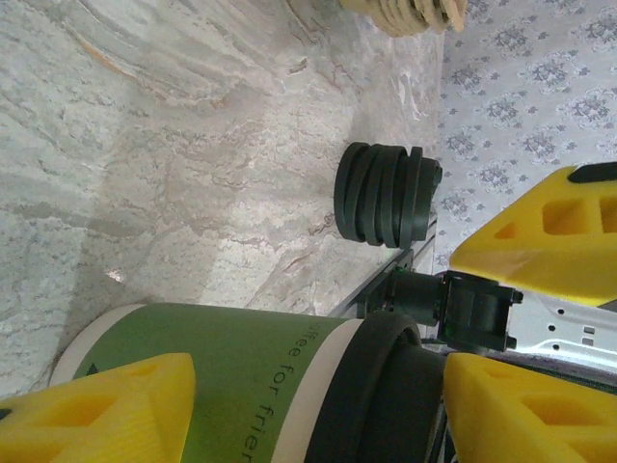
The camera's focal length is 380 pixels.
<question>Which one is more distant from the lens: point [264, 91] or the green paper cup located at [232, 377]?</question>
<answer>point [264, 91]</answer>
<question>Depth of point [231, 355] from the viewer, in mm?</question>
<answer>roughly 101 millimeters</answer>
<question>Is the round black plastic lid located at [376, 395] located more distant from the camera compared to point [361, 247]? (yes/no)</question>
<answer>no</answer>
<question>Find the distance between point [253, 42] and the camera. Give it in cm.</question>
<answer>roughly 20.1 centimeters</answer>
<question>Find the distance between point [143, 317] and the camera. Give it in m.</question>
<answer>roughly 0.131 meters</answer>
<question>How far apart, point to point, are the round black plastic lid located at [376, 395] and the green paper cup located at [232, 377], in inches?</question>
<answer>roughly 1.4 inches</answer>
